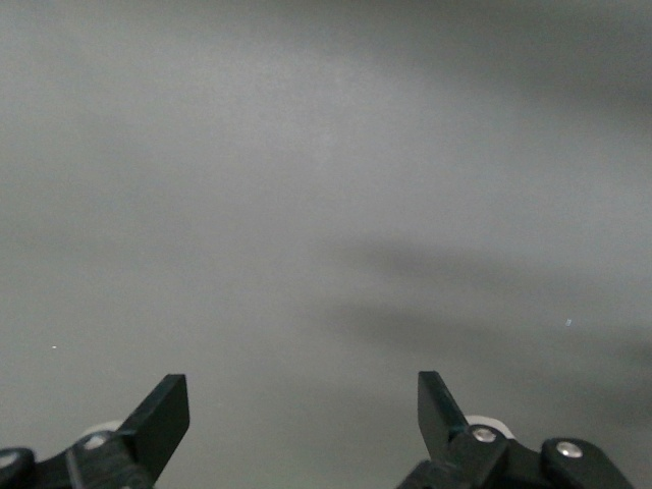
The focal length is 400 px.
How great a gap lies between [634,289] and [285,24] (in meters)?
0.524

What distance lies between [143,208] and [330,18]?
33.6 cm

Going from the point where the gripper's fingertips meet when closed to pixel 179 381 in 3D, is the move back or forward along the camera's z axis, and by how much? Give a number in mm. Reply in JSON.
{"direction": "back", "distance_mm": 21}

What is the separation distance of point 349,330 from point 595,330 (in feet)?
1.015

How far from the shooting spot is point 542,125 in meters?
0.449

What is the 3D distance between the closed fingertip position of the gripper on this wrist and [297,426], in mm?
454

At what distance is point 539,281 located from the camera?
0.487 meters

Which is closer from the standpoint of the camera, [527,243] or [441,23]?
[441,23]

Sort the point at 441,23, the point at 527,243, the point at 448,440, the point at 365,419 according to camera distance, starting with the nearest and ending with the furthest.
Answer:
the point at 448,440
the point at 441,23
the point at 527,243
the point at 365,419

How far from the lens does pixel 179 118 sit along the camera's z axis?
0.496 m

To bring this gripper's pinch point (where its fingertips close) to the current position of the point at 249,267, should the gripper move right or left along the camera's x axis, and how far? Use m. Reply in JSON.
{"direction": "left", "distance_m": 0.097}

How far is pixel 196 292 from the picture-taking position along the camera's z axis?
0.545 m

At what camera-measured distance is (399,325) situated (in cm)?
52.0

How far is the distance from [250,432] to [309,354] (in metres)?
0.161

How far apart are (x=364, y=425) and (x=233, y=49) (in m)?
0.525

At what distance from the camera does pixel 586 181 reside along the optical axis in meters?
0.456

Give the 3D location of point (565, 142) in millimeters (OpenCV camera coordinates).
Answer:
(272, -123, 450)

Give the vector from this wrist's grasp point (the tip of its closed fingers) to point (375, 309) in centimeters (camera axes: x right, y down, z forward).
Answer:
(7.1, 1.7, 35.5)

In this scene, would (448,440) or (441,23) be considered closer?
(448,440)

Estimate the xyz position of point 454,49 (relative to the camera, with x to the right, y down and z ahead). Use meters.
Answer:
(0.142, -0.225, 0.443)

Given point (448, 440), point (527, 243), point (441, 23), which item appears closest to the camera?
point (448, 440)

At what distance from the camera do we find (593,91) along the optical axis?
0.435m

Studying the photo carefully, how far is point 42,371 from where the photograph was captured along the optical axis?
0.604 m

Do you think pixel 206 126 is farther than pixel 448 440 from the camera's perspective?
Yes

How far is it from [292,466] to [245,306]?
25.9 centimetres

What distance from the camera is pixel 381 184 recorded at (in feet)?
1.589

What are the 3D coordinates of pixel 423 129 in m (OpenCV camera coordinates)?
(0.111, -0.141, 0.465)
